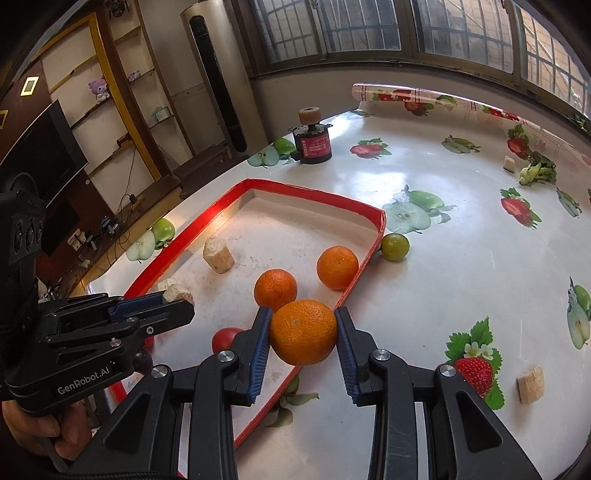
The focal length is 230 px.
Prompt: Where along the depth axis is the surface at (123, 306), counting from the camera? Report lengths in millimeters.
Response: 124

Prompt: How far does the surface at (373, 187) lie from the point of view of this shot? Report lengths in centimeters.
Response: 28.2

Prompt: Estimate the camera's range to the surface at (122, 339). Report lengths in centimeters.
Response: 8.8

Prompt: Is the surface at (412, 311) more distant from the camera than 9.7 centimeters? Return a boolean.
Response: True

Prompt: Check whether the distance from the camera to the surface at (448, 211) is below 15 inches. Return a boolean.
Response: True

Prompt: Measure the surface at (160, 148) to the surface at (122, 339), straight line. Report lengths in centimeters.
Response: 206.2

